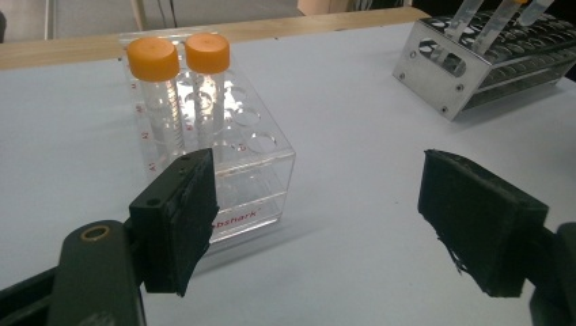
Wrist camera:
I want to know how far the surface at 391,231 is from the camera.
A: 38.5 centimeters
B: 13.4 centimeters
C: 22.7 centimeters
C

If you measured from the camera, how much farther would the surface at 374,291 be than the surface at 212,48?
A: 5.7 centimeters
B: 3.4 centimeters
A

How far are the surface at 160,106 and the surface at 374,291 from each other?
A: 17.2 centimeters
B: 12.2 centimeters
A

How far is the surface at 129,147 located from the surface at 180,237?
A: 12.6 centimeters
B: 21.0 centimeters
B

